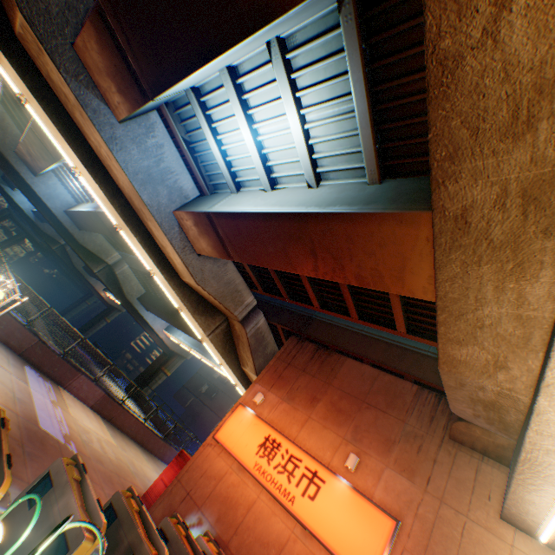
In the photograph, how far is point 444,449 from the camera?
838 cm

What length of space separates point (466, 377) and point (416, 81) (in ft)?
18.5

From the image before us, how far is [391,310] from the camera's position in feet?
30.7

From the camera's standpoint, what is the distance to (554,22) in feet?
7.38

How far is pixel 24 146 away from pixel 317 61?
79.8ft

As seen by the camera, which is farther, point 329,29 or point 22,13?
point 22,13

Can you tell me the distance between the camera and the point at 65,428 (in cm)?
998

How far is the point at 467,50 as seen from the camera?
265 centimetres

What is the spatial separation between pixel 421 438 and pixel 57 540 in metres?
9.21

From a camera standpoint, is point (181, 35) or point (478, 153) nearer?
point (478, 153)

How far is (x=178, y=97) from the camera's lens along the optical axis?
8.98m

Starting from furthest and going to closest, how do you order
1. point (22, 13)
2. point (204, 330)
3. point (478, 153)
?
point (204, 330)
point (22, 13)
point (478, 153)

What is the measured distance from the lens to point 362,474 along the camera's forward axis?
858 centimetres

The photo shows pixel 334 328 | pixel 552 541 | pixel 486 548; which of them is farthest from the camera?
pixel 334 328

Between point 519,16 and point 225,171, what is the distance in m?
8.17

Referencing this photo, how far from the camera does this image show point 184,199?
36.9 ft

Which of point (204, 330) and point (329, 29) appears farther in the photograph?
point (204, 330)

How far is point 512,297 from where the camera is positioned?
388 centimetres

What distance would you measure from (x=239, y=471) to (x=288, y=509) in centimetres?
226

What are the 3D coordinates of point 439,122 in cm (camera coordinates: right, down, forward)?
(183, -175, 314)

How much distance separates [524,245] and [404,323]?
250 inches

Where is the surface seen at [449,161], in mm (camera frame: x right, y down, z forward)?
(2060, -1385, 3320)

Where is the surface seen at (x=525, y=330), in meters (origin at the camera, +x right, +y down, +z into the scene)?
(3.63, 0.78, 4.07)
